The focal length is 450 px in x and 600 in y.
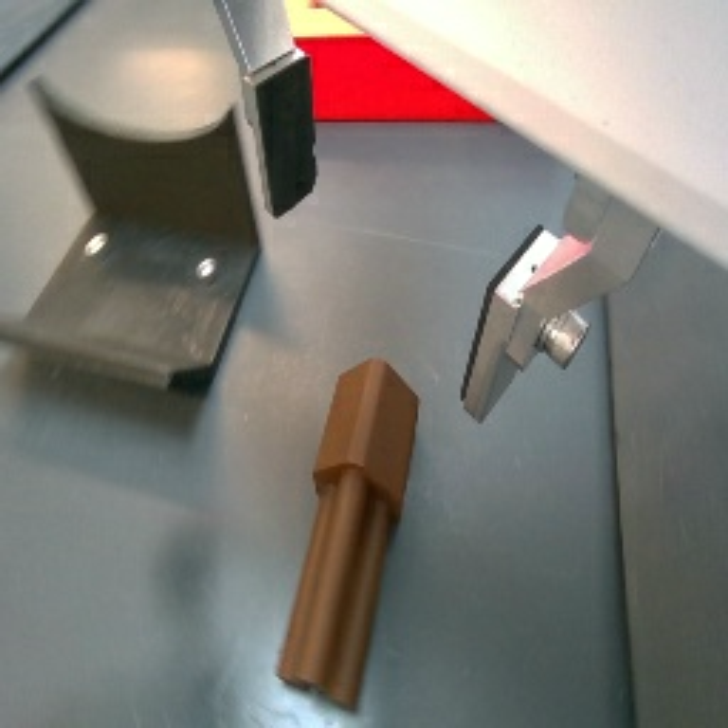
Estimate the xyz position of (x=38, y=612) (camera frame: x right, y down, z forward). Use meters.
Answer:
(-0.137, 0.081, 0.190)

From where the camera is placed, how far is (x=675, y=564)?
0.554 feet

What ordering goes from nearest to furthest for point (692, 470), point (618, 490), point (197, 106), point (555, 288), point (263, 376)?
point (555, 288) → point (692, 470) → point (618, 490) → point (263, 376) → point (197, 106)

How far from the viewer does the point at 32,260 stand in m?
0.287

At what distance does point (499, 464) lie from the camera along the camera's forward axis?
0.214 metres

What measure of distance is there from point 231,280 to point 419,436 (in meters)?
0.131

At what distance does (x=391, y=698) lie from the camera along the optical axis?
0.566 feet

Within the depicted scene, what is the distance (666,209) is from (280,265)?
0.238 metres

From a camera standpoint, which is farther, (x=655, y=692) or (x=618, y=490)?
(x=618, y=490)

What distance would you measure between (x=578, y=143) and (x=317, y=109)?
30.6 cm

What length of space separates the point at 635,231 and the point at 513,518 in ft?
0.474

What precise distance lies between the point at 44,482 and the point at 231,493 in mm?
95

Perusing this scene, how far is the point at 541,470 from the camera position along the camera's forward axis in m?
0.212

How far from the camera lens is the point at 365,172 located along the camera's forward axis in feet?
1.039

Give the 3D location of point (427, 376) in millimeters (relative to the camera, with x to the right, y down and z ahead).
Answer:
(39, 5, 237)

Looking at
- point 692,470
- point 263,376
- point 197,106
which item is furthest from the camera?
point 197,106

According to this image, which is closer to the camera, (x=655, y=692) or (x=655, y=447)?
(x=655, y=692)

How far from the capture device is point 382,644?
0.594 ft

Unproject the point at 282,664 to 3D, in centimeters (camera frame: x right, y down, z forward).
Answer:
(-2.7, 8.4, 16.5)

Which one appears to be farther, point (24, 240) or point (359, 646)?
point (24, 240)

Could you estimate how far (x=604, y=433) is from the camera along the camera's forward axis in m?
0.219

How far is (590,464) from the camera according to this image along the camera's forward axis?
0.696 feet

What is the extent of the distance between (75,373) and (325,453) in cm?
15.6
